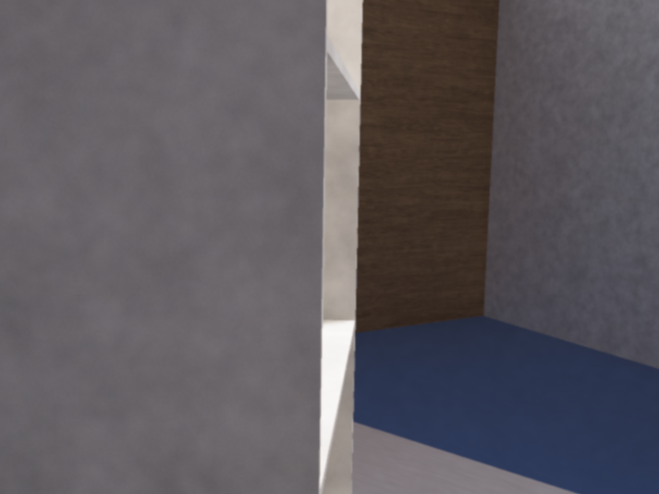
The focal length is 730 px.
Prompt: How far is the surface at (x=97, y=335) from where the picture was taken? Reply in plain English.
Response: I'd estimate 13.7 in.

Prompt: What's the additional depth of the surface at (x=367, y=478) compared with the surface at (x=345, y=485)? Reply in plain English.
Response: 5.5 in.

Prompt: Which lies at a shorter distance from the camera: the surface at (x=349, y=452) or the surface at (x=152, y=431)? Reply in plain English.
Response: That would be the surface at (x=152, y=431).

